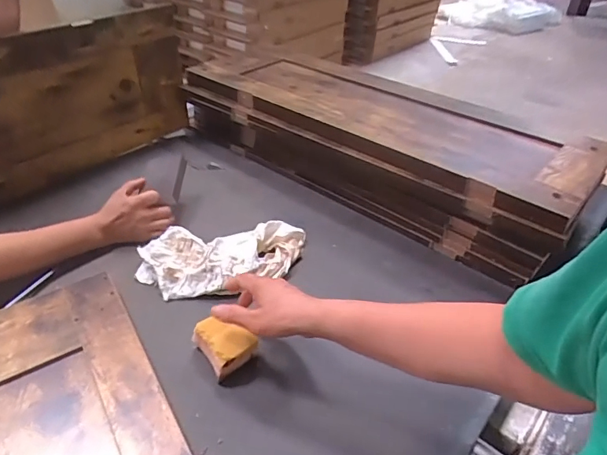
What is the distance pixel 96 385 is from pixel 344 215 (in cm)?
50.7

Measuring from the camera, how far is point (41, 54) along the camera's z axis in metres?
0.81

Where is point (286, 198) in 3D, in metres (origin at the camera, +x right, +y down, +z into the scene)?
(-0.034, -0.059, 0.874)

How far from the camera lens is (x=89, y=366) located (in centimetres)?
52.6

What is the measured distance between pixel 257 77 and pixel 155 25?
9.52 inches

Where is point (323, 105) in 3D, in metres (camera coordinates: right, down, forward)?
(0.039, -0.245, 0.885)

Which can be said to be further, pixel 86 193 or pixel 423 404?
pixel 86 193

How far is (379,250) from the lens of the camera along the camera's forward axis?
0.77m

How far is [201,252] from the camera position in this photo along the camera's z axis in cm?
68.6

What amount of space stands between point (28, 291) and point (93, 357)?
0.22 meters

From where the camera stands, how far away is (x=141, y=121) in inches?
39.96

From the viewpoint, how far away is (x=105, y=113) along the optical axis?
3.118 ft

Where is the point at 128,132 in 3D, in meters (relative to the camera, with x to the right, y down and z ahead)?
(-0.399, -0.219, 1.001)

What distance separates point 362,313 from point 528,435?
0.27 m

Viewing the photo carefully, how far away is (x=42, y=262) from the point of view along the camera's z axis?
0.68 metres

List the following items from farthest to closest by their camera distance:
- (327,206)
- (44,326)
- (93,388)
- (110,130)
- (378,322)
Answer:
(110,130), (327,206), (44,326), (93,388), (378,322)

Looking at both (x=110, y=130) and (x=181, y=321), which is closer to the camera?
(x=181, y=321)

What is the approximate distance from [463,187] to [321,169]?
0.28m

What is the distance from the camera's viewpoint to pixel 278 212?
842 millimetres

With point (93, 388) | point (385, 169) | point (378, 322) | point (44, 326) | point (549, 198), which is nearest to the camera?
point (378, 322)

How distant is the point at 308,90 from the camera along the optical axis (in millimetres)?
956

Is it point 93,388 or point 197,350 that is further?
point 197,350

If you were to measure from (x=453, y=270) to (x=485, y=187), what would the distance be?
0.15 meters
